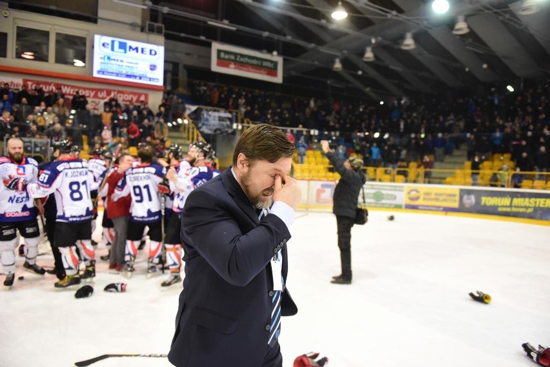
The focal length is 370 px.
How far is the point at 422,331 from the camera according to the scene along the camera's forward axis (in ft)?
12.2

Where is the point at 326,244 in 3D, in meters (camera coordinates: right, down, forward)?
(1.07, 1.27, 7.71)

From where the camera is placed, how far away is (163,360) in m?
2.97

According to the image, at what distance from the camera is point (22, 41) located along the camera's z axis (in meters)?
13.8

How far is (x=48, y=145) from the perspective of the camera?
370 inches

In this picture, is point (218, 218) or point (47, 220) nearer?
point (218, 218)

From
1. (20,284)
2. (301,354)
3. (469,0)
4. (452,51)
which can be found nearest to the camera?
(301,354)

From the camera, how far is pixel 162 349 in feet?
10.4

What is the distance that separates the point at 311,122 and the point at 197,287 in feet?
65.1

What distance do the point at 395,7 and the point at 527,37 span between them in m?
6.02

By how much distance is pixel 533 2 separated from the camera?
9.64 meters

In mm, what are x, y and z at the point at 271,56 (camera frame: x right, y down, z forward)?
(-180, -6453, 18844)

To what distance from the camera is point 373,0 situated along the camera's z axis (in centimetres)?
1580

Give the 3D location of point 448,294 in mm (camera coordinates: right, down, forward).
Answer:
(2279, 1460, 4883)

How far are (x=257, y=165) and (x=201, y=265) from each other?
15.6 inches

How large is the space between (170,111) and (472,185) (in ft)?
38.4

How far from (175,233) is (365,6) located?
10.9 m

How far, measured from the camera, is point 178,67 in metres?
20.8

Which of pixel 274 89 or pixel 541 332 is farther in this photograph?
pixel 274 89

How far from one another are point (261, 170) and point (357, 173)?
163 inches

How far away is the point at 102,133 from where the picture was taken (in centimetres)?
1136

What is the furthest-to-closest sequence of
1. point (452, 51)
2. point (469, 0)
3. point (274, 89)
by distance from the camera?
point (274, 89), point (452, 51), point (469, 0)

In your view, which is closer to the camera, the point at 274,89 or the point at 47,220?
the point at 47,220
